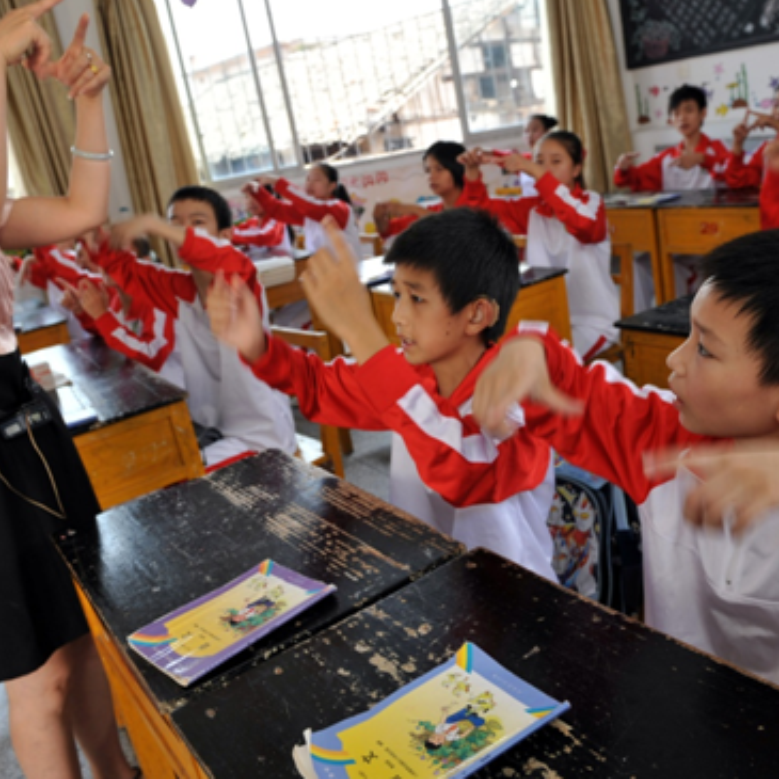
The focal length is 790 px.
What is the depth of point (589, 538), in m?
1.61
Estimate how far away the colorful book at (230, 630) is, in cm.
92.8
